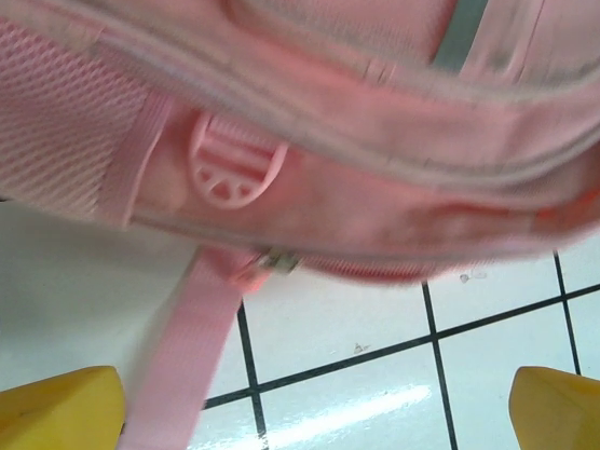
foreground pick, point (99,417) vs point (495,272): point (99,417)
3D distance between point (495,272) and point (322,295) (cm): 10.9
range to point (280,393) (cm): 19.5
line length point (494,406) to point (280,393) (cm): 12.7
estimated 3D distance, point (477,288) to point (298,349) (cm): 11.0
